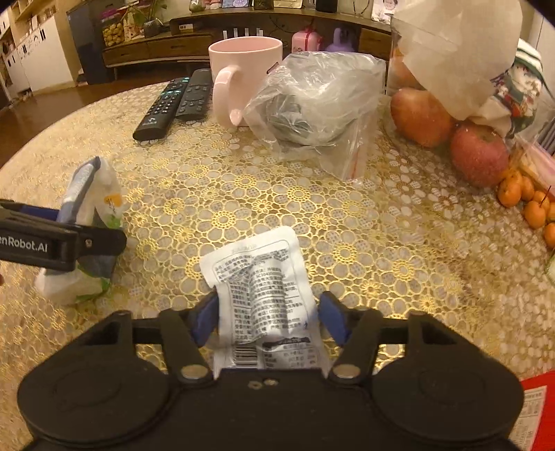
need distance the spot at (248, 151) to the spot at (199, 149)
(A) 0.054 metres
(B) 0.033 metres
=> (A)
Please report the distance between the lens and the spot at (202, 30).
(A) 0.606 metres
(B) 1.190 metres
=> (B)
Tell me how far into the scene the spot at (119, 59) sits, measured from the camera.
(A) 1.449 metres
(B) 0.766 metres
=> (A)
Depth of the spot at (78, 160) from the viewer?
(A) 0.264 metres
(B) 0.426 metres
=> (A)
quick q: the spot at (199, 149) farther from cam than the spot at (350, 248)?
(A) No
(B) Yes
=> (B)
